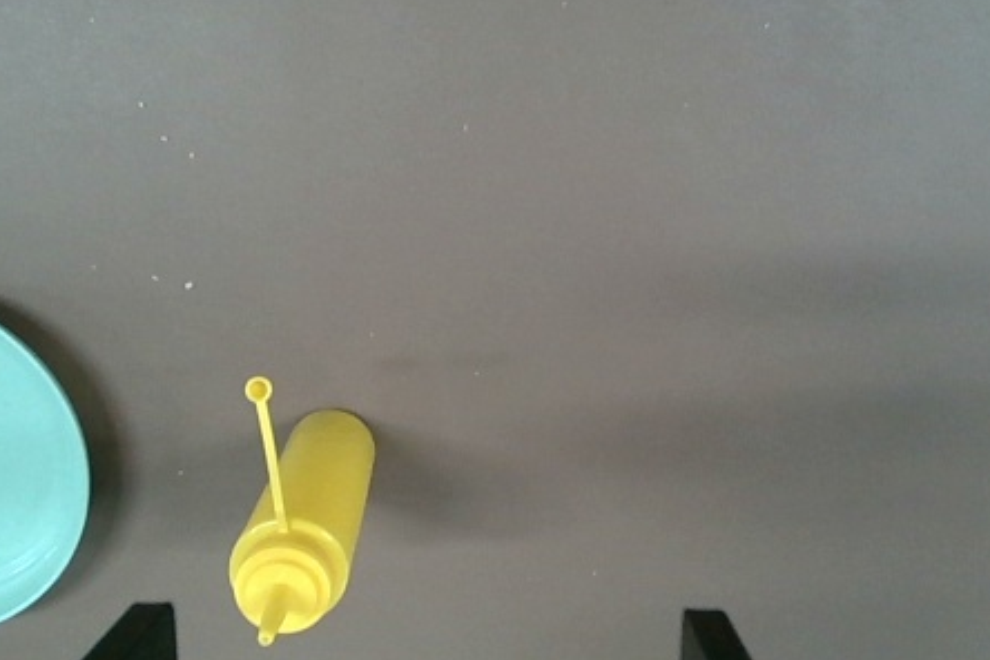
Along the approach axis, how far is the bottle ahead of the jaws? Reply in plain English.
That'd be 6 inches.
gripper has to go right for the bottle? (Y/N)
N.
